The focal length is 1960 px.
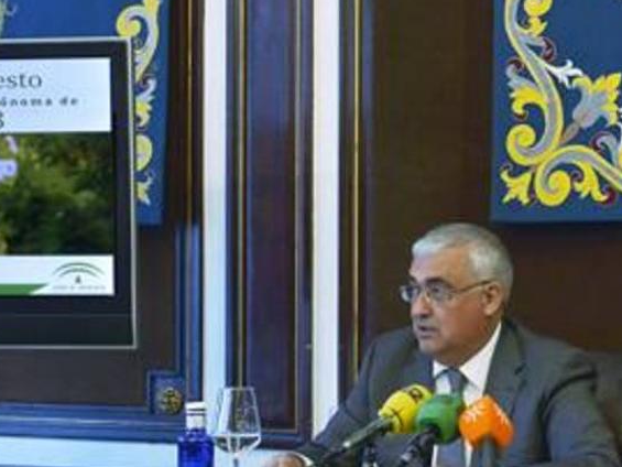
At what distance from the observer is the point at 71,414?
16.6 ft

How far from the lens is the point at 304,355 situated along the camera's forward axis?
15.7 feet

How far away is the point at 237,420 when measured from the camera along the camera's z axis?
3.42 m

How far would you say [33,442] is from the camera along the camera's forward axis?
202 inches

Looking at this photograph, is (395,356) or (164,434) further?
(164,434)

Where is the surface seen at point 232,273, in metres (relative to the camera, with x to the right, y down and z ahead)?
(-0.19, 0.10, 4.87)

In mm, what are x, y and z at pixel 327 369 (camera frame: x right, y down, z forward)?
(40, 331, 4764)

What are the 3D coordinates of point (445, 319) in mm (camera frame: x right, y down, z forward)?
(263, 169, 3826)

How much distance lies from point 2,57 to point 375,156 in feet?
2.93

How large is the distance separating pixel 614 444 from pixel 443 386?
1.23 feet

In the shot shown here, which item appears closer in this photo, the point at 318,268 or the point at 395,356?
the point at 395,356

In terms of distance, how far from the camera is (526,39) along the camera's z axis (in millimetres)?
4484

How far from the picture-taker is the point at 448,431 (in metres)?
3.12

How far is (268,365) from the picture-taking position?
481 centimetres

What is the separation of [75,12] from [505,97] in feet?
3.92

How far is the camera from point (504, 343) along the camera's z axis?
3.89 metres

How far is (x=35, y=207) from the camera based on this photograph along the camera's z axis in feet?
14.8

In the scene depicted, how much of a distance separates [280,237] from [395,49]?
0.56 metres

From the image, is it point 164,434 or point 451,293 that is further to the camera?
point 164,434

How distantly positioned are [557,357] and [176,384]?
4.64ft

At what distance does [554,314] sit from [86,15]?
4.74 feet
